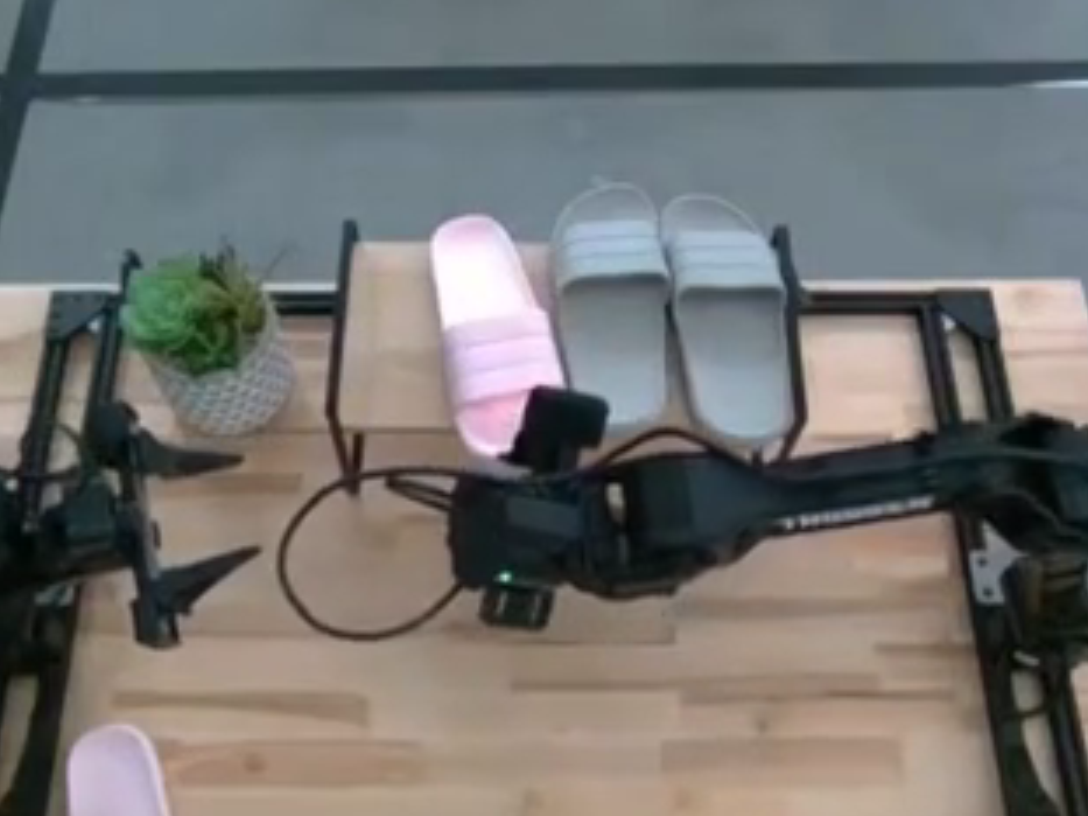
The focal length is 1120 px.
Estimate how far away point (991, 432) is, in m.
0.662
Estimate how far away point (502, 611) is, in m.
0.834
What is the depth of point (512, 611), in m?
0.838
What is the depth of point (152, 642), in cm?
79.8
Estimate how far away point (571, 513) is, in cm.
70.9
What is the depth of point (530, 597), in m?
0.842
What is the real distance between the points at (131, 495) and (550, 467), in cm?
31.9
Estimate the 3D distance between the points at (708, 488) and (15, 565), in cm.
50.0
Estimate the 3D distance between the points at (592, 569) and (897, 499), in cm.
18.6
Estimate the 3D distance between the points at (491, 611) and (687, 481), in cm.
21.6
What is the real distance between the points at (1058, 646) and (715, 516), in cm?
41.4
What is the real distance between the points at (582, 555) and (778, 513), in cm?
12.3
